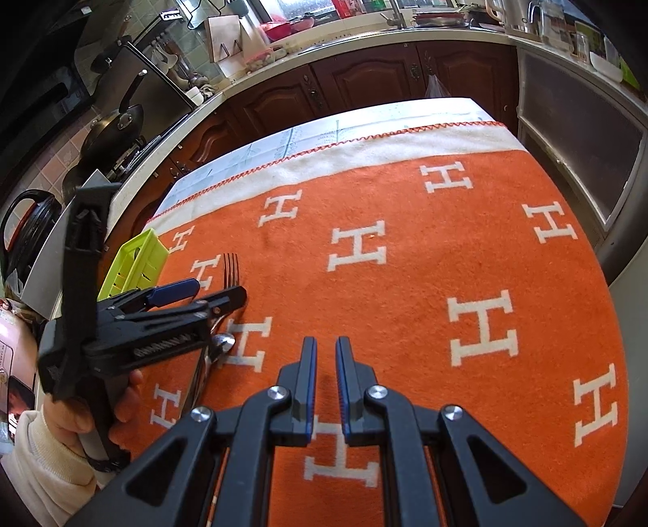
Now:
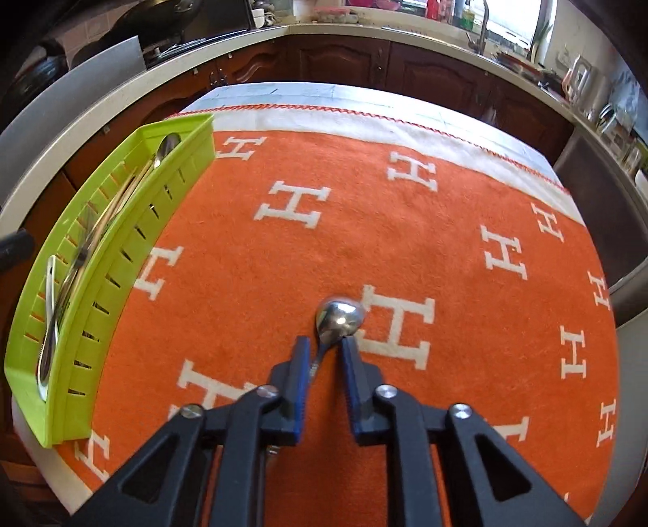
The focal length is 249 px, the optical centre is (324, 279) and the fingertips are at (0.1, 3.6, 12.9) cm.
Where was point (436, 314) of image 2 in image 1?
[272, 328]
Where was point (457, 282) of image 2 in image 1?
[293, 296]
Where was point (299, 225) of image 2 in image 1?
[201, 290]
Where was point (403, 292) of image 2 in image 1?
[250, 318]
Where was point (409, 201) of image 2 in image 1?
[267, 240]
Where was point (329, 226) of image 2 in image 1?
[215, 284]
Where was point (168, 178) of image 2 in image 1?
[136, 282]
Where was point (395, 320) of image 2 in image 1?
[242, 339]
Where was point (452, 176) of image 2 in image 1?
[317, 192]
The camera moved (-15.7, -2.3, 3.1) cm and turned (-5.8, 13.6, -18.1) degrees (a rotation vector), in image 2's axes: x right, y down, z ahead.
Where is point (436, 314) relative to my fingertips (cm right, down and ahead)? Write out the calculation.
In image 1: (272, 328)
Lens distortion: small
Without the rotation = (272, 328) rotated by (5.8, -13.6, 18.1) degrees = (198, 276)
Disparity in x = 198 - 436 = -238 px
Pixels from centre = 198 - 324 = -126 px
Depth = (focal length * move right - pixels from centre * move ahead) / disparity = (249 * (-15.7) - (-126) * 3.1) / (-238) = (-3909.3 - (-390.6)) / (-238) = -3518.7 / (-238) = 14.8 cm
Right of the camera ~ 7.2 cm
Down from the camera ~ 2.3 cm
Offset = (right, down, depth) - fingertips = (7.2, 2.3, 14.8) - (0.1, 3.6, 12.9) = (7.1, -1.3, 1.9) cm
If I closed now, would that point be between the fingertips? no
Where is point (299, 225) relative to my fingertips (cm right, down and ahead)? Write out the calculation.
In image 1: (201, 290)
Lens distortion: too large to triangulate
Estimated depth ~ 16.8 cm
Right of the camera = (x - centre x) * depth / focal length = (299 - 324) * 16.8 / 249 = -1.7 cm
Down from the camera = (y - centre y) * depth / focal length = (225 - 279) * 16.8 / 249 = -3.6 cm
Offset = (right, down, depth) - fingertips = (-1.7, -3.6, 16.8) - (0.1, 3.6, 12.9) = (-1.8, -7.2, 3.9) cm
If I closed now, would that point be between the fingertips? no
